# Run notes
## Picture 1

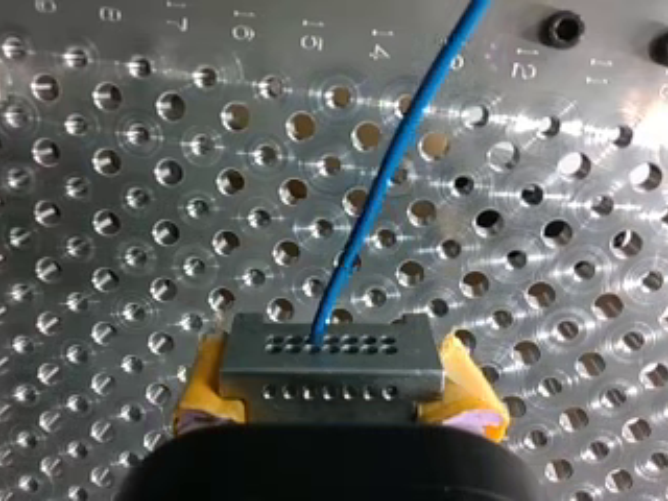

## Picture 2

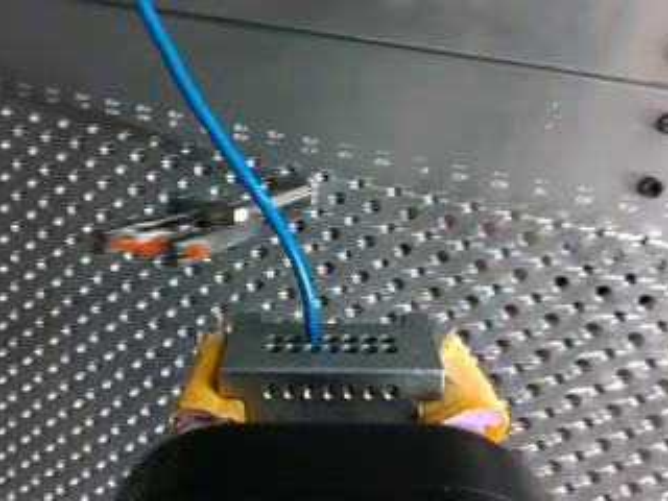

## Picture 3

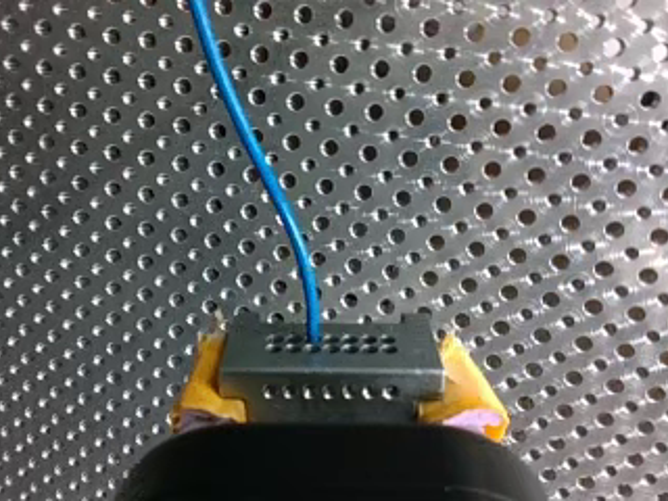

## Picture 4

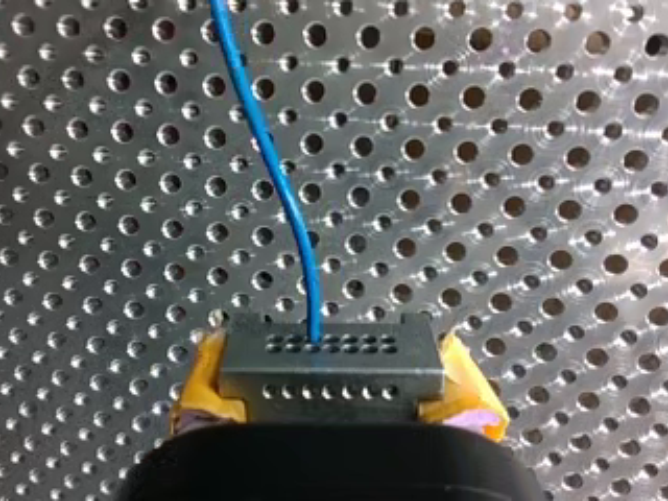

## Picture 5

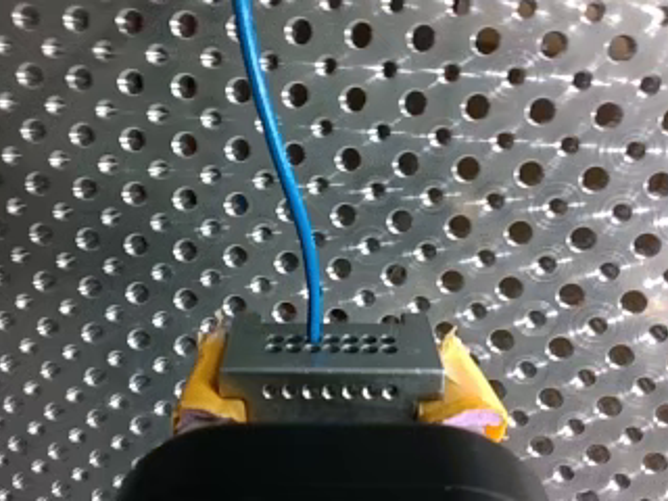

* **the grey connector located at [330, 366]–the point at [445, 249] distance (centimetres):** 11.5
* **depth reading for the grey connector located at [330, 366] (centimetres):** 11.6
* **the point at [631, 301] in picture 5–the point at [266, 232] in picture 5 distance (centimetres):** 13.0
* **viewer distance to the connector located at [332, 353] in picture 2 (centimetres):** 11.8
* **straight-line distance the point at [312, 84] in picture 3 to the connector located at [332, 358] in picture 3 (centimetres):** 21.9
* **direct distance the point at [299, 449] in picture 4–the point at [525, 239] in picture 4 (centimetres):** 19.0
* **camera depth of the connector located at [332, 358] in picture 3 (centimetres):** 11.8
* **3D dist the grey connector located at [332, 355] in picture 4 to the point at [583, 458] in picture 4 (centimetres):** 20.0
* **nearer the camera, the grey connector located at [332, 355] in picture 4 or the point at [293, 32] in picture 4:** grey connector located at [332, 355] in picture 4
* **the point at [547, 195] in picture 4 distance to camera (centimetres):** 24.3
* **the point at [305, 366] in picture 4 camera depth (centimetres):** 11.6
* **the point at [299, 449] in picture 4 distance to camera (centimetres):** 7.9
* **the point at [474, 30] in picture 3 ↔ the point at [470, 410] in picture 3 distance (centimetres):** 22.2
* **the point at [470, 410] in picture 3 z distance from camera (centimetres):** 11.3
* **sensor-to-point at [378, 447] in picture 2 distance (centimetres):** 7.9
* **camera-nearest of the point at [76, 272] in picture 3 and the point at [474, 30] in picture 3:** point at [474, 30] in picture 3
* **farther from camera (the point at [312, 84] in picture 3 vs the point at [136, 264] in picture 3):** point at [136, 264] in picture 3
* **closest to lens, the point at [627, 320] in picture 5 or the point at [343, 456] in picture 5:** point at [343, 456] in picture 5
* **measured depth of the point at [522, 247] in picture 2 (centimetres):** 32.1
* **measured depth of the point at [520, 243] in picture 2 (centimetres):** 32.1
